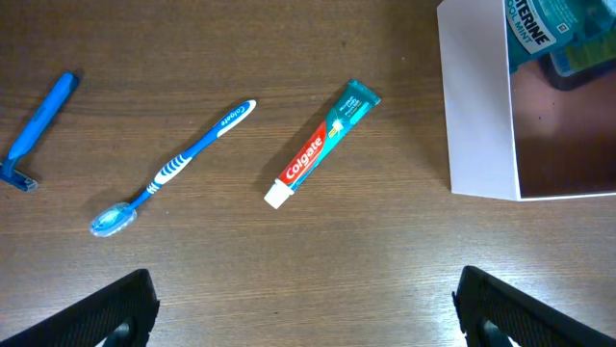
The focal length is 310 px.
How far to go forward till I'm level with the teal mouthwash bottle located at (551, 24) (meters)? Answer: 0.166
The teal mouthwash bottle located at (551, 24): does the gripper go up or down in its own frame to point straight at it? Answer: up
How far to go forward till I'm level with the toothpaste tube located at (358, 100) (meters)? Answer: 0.229
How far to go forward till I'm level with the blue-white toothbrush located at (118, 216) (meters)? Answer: 0.164
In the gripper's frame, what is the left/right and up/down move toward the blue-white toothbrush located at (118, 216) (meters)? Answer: left 0.171, down 0.086
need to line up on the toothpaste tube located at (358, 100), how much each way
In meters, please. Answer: right 0.048, up 0.004
